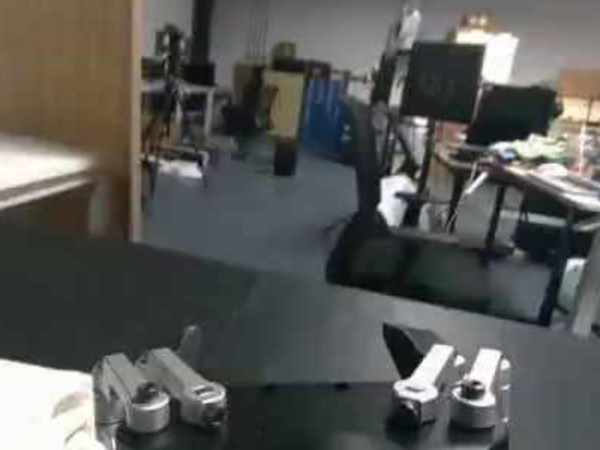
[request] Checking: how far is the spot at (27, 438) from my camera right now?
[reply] 0.267m
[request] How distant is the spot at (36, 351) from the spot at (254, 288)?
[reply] 0.236m
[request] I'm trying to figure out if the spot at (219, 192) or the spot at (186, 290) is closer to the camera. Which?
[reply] the spot at (186, 290)
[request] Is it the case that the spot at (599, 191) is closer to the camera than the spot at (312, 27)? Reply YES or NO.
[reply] YES
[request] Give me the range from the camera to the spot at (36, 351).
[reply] 0.384m
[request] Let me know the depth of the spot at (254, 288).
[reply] 0.554m
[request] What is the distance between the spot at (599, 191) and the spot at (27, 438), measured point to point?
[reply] 1.706m
